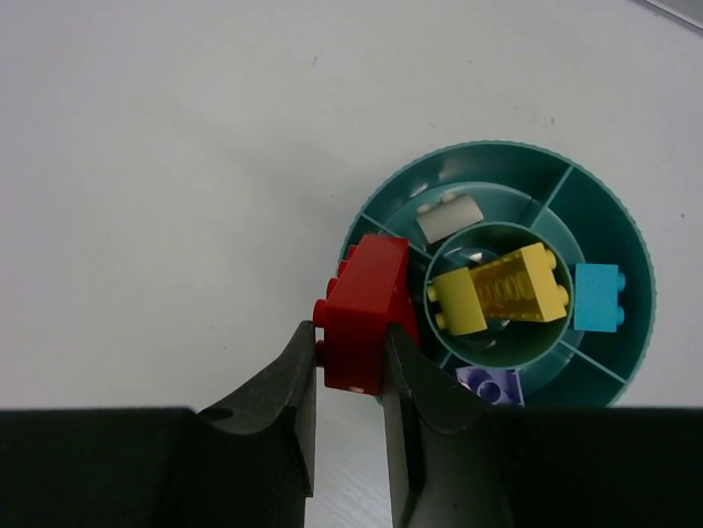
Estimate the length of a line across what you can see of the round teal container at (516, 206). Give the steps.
Physical span ≈ 14.5 cm
Opposite edges: (409, 164), (628, 383)
Apparent span = sqrt((628 - 409)^2 + (383 - 164)^2) = 310 px
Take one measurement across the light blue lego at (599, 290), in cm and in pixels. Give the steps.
Physical span ≈ 3.1 cm
Opposite edges: (598, 331), (600, 264)
Apparent span = sqrt((600 - 598)^2 + (331 - 264)^2) = 67 px
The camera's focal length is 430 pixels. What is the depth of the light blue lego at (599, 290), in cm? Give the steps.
Distance from the camera = focal length * physical span / apparent span = 430 * 3.1 / 67 = 19.9 cm
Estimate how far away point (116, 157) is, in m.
0.340
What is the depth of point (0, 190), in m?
0.352
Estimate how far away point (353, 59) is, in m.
0.318
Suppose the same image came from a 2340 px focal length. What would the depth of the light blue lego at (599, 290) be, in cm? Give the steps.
Distance from the camera = focal length * physical span / apparent span = 2340 * 3.1 / 67 = 108.3 cm
